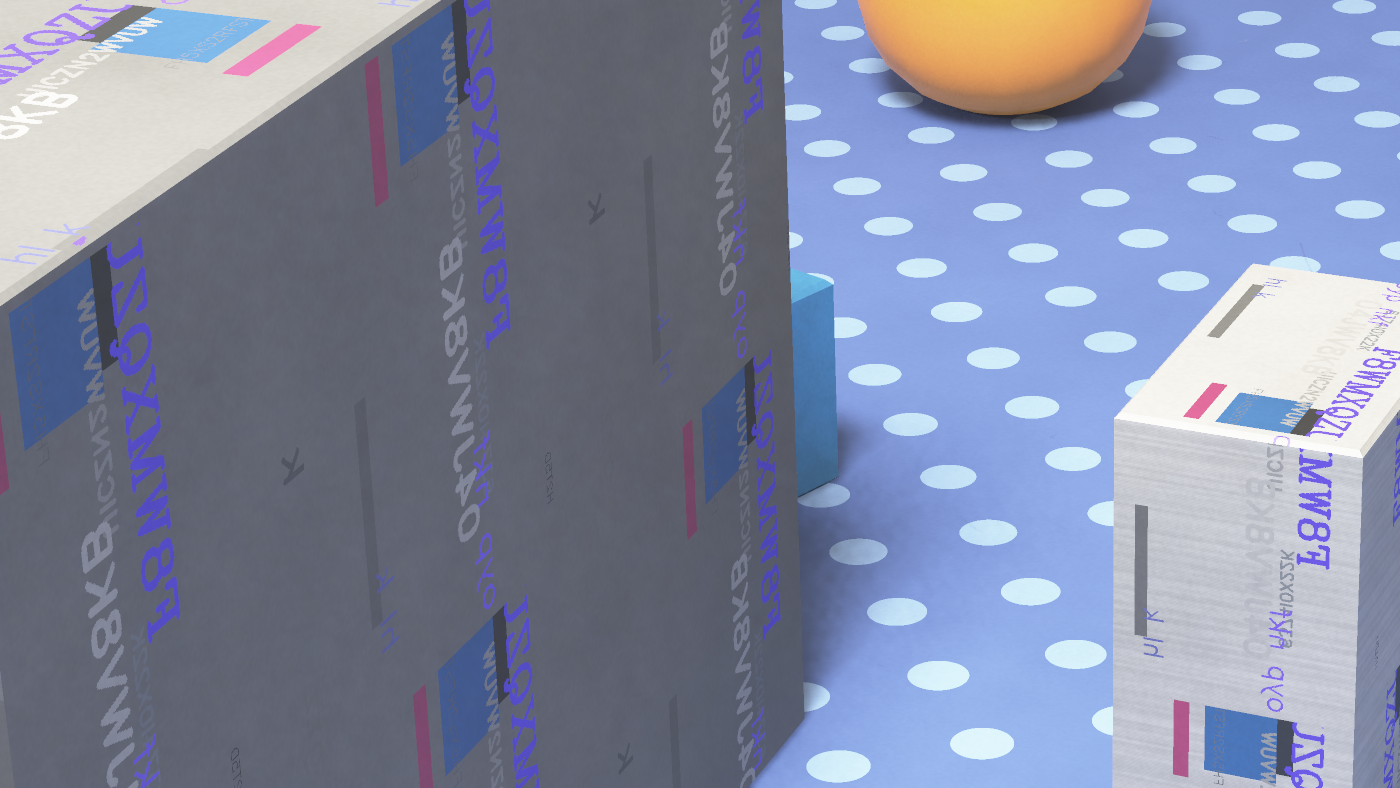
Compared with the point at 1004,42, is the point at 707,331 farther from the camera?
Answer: No
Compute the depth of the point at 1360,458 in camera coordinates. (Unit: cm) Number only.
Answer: 58.3
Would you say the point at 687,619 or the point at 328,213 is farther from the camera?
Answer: point at 687,619
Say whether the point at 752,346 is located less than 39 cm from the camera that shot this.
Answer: No
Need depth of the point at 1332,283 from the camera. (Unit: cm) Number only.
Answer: 63.9
